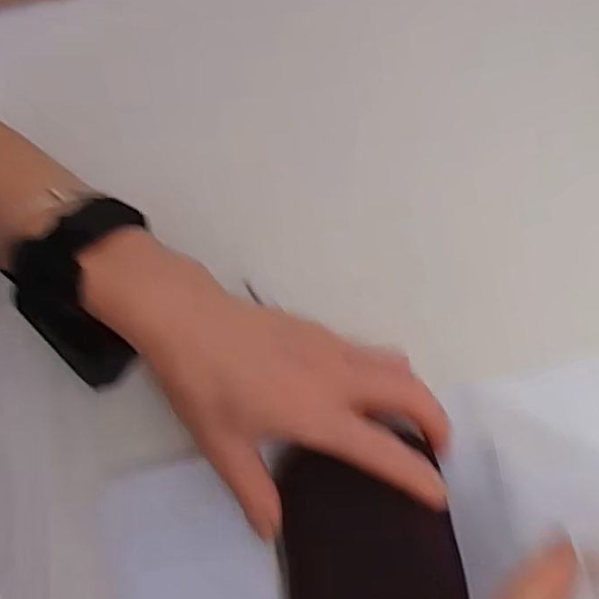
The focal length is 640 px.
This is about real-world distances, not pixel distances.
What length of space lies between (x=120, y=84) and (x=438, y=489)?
385 mm

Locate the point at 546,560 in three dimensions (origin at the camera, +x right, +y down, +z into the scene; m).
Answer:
(0.102, 0.107, 0.255)

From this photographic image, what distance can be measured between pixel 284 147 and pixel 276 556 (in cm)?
35.0

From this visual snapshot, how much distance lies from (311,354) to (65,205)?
0.14 m

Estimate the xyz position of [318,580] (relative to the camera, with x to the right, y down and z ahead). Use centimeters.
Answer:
(1.1, 13.5, 31.2)

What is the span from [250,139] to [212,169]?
4.6 centimetres

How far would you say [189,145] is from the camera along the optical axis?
55.8cm

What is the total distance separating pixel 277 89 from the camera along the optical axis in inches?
20.31

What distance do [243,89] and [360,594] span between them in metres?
0.38

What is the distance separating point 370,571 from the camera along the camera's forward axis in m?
0.30

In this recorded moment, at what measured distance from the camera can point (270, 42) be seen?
483 mm

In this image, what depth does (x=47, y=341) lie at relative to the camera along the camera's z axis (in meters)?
0.37

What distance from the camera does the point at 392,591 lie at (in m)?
0.30

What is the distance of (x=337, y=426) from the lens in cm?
30.0

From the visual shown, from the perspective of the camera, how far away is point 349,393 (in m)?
0.30

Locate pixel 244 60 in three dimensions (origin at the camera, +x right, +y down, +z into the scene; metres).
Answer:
(-0.039, -0.182, 0.497)

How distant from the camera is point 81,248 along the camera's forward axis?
310mm

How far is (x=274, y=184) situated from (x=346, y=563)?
1.185 ft
